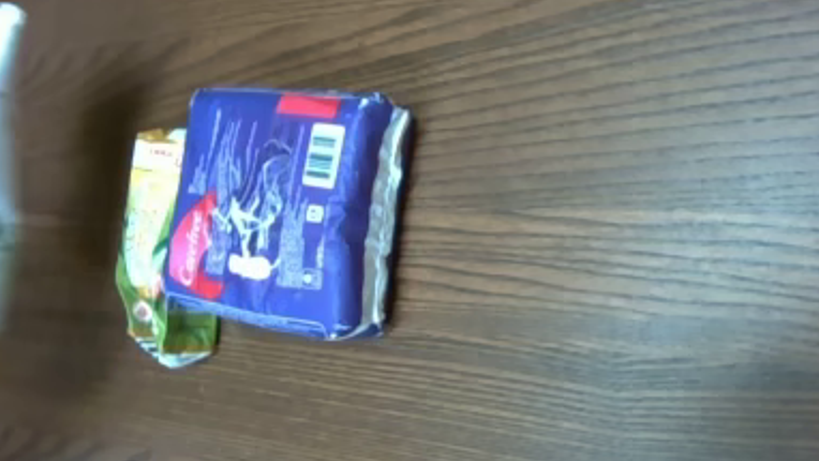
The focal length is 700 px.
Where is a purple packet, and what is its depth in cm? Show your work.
Location: (292, 172)
Edges: (270, 329), (301, 95)
Size in the image = √((301 - 270)² + (329 - 95)²) = 236 px
Physical size ≈ 12.6 cm
Distance from the camera = focal length · physical size / size in the image = 700 · 12.6 / 236 = 37.4 cm
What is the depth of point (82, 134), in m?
0.51
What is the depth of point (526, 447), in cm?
37.2
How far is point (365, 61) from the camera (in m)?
0.42
